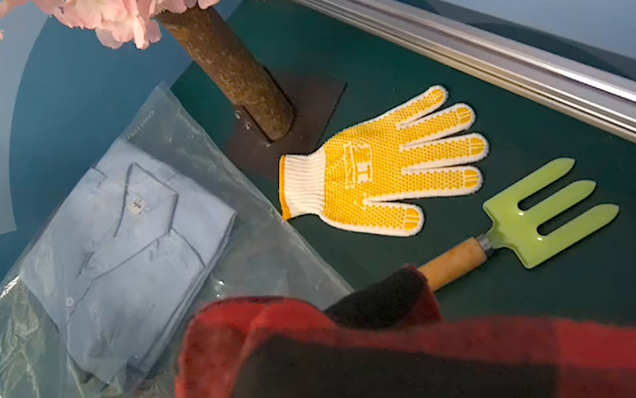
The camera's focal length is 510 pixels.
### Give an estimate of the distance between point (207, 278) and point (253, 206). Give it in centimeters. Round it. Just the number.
10

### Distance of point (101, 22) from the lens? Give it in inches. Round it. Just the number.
15

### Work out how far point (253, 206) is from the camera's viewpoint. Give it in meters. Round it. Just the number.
0.63

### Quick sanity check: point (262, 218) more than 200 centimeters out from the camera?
no

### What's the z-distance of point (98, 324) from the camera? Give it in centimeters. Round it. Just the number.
63

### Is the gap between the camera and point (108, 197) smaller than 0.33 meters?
no

